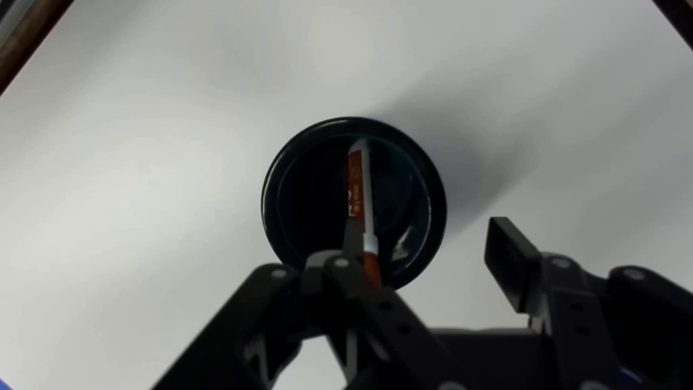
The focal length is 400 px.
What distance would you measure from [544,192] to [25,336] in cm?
46.5

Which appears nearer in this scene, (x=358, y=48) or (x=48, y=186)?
(x=358, y=48)

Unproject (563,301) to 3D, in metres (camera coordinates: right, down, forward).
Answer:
(0.053, 0.026, 0.097)

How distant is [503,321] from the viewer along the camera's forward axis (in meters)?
0.331

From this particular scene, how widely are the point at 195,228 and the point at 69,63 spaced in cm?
15.7

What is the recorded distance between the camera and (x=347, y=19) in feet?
0.945

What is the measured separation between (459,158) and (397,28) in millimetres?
106

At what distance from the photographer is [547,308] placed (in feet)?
0.310

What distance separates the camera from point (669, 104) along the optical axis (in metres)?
0.285

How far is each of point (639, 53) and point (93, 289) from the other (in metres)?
0.467

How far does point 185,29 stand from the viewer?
29.8cm

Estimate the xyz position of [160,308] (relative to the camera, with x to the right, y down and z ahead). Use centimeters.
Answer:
(-16.2, 9.9, 35.1)

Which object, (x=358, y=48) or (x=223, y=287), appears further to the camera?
(x=223, y=287)

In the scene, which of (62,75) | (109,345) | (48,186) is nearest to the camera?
(62,75)

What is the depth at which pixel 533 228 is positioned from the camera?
1.024 feet

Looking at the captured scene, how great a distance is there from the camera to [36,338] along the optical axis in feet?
1.202

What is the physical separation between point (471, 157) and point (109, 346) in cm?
35.5

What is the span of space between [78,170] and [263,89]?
6.59 inches

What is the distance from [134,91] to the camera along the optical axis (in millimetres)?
311

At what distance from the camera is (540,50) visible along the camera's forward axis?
11.16 inches

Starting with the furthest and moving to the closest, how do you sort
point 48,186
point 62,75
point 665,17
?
point 48,186 > point 62,75 > point 665,17

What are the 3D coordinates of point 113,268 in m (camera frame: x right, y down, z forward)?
(-0.199, 0.063, 0.346)
